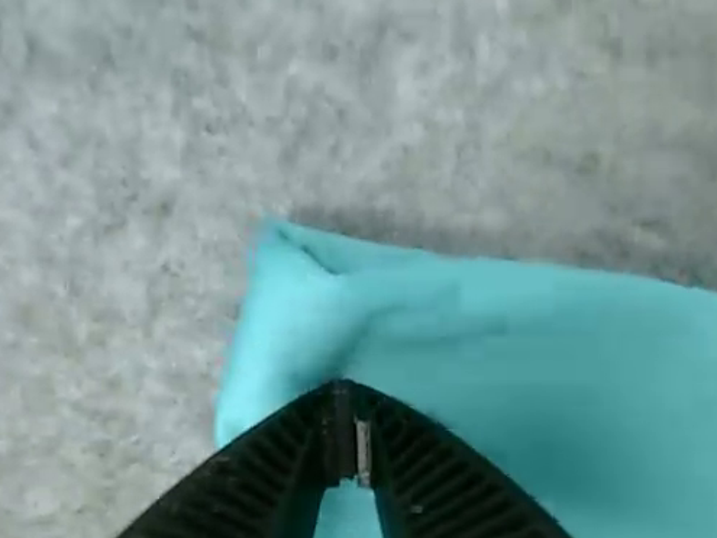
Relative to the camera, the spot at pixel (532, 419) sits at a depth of 11.8 centimetres.
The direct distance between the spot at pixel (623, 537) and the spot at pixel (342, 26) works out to 10.5 centimetres.
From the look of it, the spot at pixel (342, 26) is 10.6 centimetres from the camera.
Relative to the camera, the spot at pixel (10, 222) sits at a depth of 11.3 centimetres.
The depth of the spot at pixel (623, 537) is 12.3 centimetres.
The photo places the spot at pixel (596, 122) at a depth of 10.9 centimetres.
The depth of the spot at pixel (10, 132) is 11.0 centimetres.
